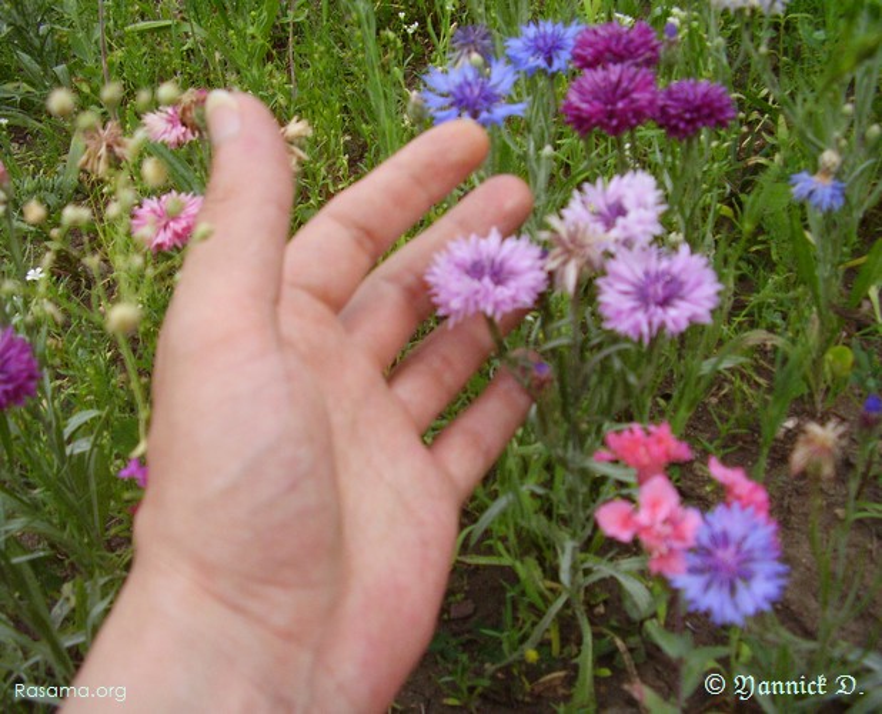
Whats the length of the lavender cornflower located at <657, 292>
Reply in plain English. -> About 4.2 cm.
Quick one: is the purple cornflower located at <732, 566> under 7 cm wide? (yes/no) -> yes
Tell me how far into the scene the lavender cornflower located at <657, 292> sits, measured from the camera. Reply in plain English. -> Its depth is about 47.5 cm.
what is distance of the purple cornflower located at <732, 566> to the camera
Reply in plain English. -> 42.8 cm, roughly.
